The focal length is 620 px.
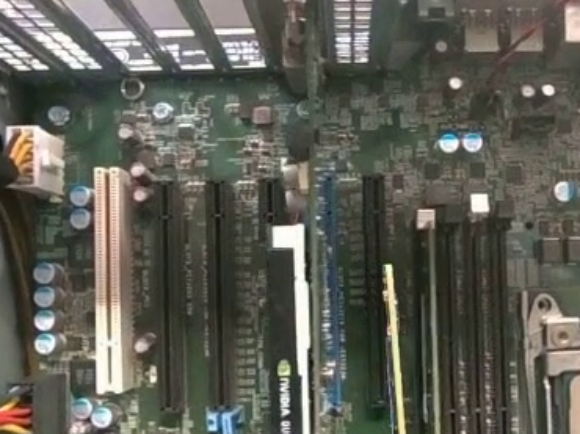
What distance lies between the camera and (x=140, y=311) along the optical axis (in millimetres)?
251

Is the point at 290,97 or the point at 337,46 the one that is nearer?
the point at 337,46

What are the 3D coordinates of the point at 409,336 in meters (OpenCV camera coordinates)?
(0.048, 0.047, 0.241)

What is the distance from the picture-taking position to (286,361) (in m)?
0.178

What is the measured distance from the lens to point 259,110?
0.844 ft

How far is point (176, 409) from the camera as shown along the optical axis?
0.795 feet

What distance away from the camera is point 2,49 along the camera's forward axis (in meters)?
0.235

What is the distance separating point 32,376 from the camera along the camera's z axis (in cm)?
24.4

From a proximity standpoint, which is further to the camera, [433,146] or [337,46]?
[433,146]

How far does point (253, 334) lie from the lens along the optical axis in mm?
247

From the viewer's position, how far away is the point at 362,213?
0.244 meters

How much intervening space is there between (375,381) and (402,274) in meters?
0.044

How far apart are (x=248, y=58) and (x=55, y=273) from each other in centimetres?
11.1

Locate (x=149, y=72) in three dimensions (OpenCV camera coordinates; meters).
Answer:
(-0.054, -0.056, 0.259)

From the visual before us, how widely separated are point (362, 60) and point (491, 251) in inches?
3.53

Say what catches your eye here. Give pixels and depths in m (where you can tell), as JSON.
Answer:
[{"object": "long black card", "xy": [290, 370], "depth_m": 0.177}, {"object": "stick", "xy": [395, 387]}]

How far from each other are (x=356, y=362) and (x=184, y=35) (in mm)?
137
